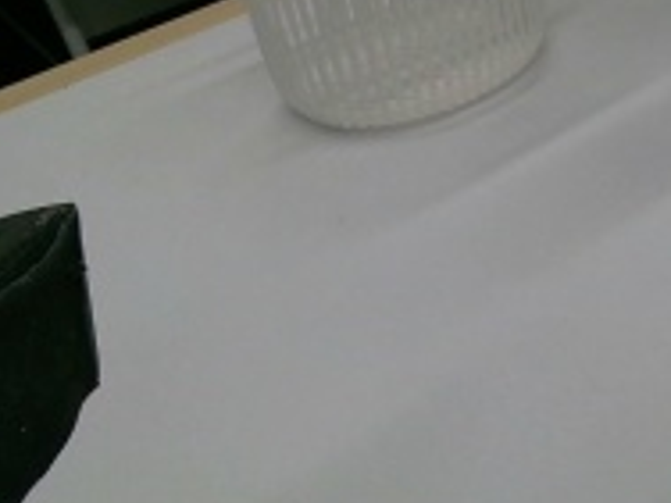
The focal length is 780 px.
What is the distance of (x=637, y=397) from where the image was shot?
19.3cm

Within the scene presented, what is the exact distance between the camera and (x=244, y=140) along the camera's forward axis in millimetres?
347

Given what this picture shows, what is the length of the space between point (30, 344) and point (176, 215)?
0.773 feet

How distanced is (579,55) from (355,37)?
0.111 metres

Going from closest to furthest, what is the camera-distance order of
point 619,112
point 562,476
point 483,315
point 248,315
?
point 562,476
point 483,315
point 248,315
point 619,112

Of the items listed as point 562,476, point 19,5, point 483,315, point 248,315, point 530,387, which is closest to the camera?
point 562,476

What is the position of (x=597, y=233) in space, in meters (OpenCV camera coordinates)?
(0.085, -0.006, 0.244)

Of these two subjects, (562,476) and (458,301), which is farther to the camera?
(458,301)

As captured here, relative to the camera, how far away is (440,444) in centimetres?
19.8

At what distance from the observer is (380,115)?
318 mm

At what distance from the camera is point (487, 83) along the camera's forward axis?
0.319m

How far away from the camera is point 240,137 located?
35.2cm

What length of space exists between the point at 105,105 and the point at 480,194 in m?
0.226

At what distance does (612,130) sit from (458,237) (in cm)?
8.1

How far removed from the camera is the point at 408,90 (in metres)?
0.308

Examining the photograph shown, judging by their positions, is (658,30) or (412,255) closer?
(412,255)

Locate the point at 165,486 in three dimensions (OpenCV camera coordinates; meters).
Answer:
(-0.044, 0.062, 0.209)

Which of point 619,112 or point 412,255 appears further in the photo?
point 619,112

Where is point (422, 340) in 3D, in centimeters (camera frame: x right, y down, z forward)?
(2.6, 2.6, 22.7)

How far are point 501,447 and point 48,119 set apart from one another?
1.029 feet

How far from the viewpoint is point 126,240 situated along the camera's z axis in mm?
307

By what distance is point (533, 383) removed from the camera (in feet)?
0.671

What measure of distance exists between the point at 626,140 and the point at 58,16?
1529 mm
